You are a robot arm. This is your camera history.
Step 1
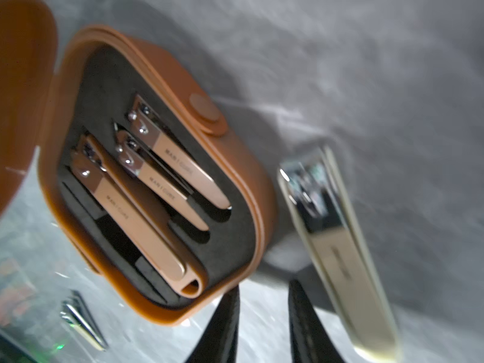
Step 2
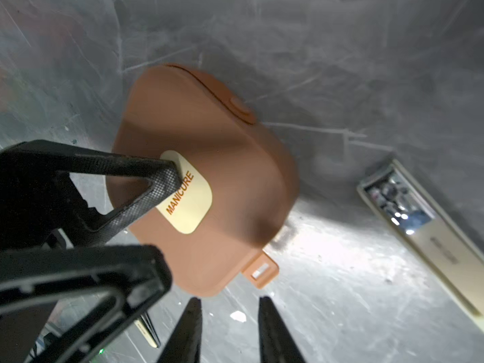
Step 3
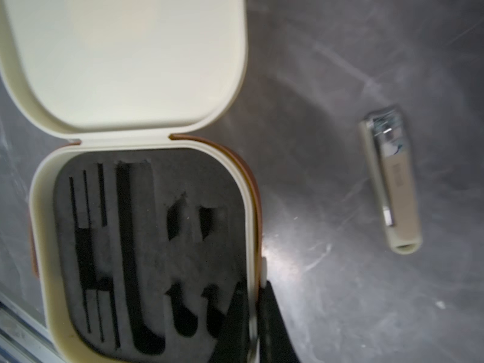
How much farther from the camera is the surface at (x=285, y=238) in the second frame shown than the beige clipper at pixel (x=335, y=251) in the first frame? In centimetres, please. 6.6 centimeters
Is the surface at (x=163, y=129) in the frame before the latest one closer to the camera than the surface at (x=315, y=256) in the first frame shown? no
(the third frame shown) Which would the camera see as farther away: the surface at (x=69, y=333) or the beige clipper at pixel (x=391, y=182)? the beige clipper at pixel (x=391, y=182)
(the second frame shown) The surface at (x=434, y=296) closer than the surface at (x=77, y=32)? yes
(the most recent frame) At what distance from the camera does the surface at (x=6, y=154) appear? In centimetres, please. approximately 18.4 centimeters
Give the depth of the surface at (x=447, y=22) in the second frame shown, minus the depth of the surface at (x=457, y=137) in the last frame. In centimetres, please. -3.4 centimeters
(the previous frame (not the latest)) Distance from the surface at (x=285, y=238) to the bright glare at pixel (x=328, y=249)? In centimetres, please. approximately 2.3 centimeters
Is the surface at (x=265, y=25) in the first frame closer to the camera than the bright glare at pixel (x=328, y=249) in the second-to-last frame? yes
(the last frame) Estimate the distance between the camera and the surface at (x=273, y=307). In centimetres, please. approximately 7.7 centimeters
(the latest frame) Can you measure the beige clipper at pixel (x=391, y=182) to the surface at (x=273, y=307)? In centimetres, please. approximately 11.3 centimeters
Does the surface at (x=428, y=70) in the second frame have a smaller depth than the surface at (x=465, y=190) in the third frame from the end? no
